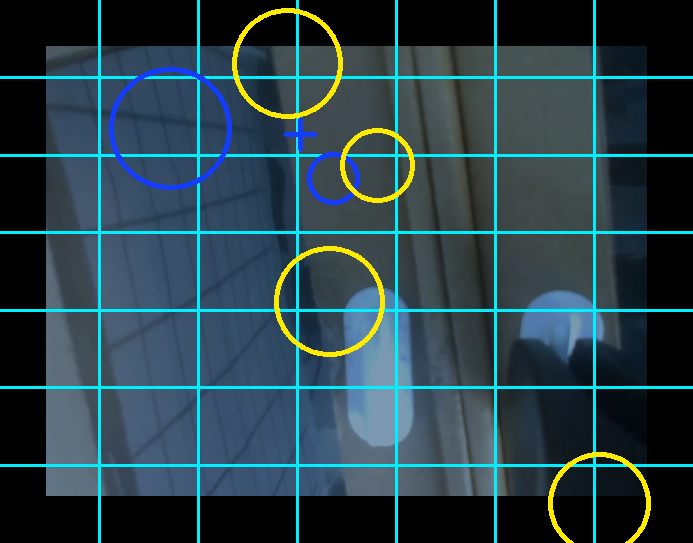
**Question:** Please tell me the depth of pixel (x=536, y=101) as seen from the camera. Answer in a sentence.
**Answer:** Pixel (x=536, y=101) is at a depth of 0.119m.

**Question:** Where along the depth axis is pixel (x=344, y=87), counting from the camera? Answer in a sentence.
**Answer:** Pixel (x=344, y=87) lies at roughly 0.130m from the camera.

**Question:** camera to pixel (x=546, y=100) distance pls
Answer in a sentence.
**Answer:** The picture puts pixel (x=546, y=100) at a depth of 0.119m.

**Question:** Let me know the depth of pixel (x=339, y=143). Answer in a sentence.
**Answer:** From where the picture was taken, pixel (x=339, y=143) is about 0.133m away.

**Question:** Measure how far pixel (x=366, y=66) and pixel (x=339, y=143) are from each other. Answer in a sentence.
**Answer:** A string stretched from pixel (x=366, y=66) to pixel (x=339, y=143) would measure 0.018m.

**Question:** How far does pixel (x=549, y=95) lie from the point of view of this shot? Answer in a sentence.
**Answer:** Pixel (x=549, y=95) sits 0.118m from the camera.

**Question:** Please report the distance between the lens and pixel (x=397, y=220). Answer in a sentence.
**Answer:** The estimated depth of pixel (x=397, y=220) from the camera is 0.133m.

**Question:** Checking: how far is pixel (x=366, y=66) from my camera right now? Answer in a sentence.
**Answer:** Measured from the camera, pixel (x=366, y=66) is 0.127m away.

